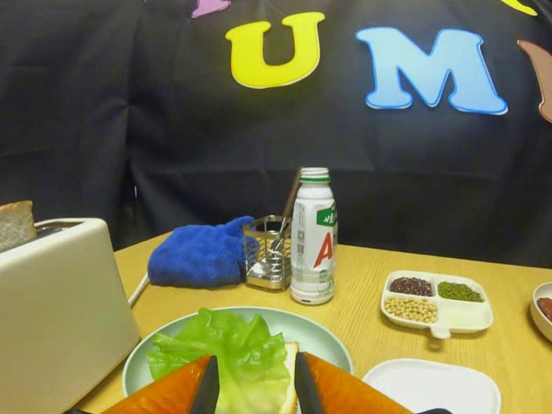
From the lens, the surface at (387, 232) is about 0.667 m away.
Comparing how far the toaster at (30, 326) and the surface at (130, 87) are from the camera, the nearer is the toaster at (30, 326).
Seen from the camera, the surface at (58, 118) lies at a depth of 0.725 m.
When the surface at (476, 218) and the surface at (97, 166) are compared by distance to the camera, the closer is the surface at (476, 218).
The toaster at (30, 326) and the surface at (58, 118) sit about 0.938 m from each other.
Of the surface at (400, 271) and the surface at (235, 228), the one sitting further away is the surface at (235, 228).
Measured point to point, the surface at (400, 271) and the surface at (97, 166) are 1.028 m apart.
